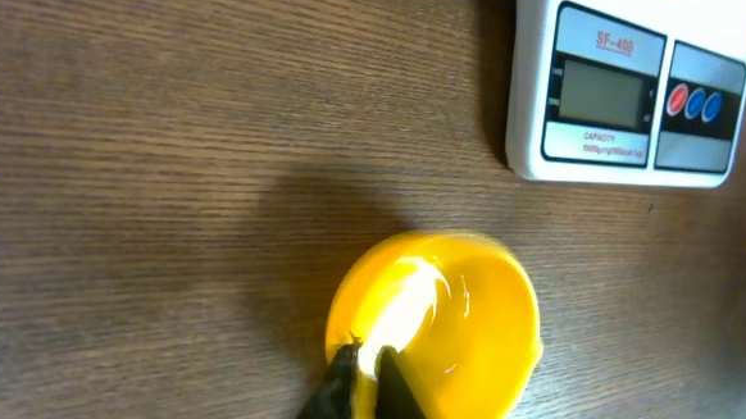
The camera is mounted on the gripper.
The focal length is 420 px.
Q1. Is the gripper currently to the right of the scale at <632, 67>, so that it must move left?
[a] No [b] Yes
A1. [a] No

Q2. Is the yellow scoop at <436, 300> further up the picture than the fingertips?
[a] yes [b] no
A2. [a] yes

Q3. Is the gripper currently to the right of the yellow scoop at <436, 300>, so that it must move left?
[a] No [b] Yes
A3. [a] No

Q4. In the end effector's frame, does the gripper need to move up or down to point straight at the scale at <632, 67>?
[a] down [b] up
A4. [b] up

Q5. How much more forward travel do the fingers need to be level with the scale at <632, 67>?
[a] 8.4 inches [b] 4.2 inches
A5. [b] 4.2 inches

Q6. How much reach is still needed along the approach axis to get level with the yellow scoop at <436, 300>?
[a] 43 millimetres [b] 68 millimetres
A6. [a] 43 millimetres

